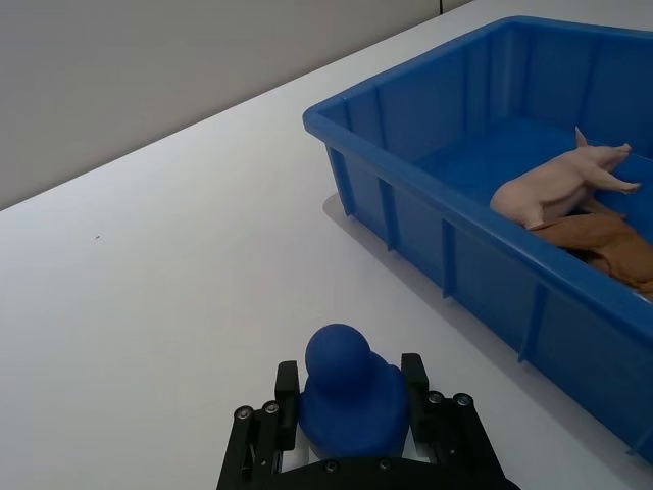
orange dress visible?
No
From where this photo was taken, how far away is the spot at pixel column 268, row 302? In inches, please.
About 8.9 in
Give a pixel on the pig, and its distance along the optical axis in inches. Answer "n/a" if you can't see it.
column 556, row 184, 7.8 in
Where in the image do you see any box wall, and how far from the camera (in inches)? Answer "n/a" if you can't see it.
column 408, row 134, 10.7 in
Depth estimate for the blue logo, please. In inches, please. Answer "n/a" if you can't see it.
n/a
Are the camera and the spot at pixel column 123, row 67 separated by more than 7.9 in?
Yes
